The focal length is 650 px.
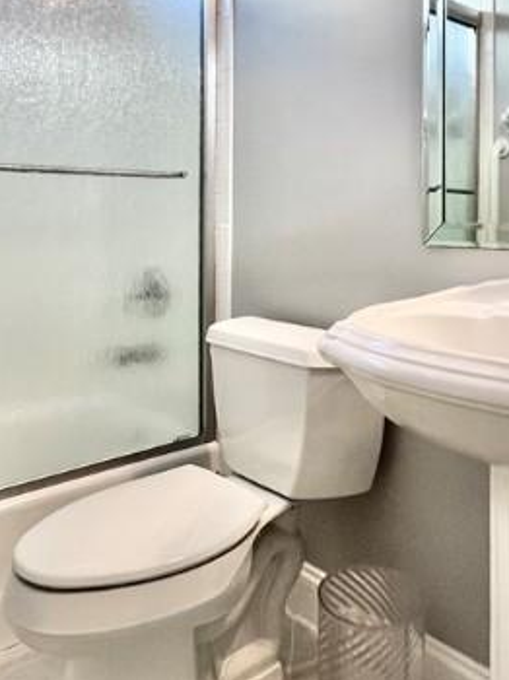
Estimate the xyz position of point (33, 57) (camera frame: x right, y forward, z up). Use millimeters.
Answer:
(-572, 1676, 737)

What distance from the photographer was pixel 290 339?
1.35 meters

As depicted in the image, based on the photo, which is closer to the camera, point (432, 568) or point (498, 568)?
point (498, 568)

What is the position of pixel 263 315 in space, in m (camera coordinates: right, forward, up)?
(0.02, 1.67, 0.07)

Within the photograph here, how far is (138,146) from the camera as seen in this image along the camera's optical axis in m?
1.83

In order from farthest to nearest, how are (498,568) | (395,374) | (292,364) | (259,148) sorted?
(259,148) → (292,364) → (498,568) → (395,374)

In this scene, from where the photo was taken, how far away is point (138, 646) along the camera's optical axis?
1.11 meters

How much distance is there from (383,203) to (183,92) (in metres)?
0.79

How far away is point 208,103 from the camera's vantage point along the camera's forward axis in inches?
71.9

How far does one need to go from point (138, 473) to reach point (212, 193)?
793 mm

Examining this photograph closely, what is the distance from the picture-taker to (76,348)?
1.80 m

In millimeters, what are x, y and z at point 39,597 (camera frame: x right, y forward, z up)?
(-332, 1030, -396)

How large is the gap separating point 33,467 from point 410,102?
1.23m

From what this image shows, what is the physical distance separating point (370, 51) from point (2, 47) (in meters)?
0.93

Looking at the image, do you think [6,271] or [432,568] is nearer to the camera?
[432,568]

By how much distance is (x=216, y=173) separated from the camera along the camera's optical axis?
5.95 ft

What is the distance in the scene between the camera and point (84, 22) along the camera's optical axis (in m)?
1.74

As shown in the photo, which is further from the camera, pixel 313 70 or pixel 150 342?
pixel 150 342

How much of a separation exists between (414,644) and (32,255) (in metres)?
1.30

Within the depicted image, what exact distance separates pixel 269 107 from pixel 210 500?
0.97 meters

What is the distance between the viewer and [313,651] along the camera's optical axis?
59.8 inches

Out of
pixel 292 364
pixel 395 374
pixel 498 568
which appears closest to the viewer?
pixel 395 374

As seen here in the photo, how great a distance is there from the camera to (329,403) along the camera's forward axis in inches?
51.0
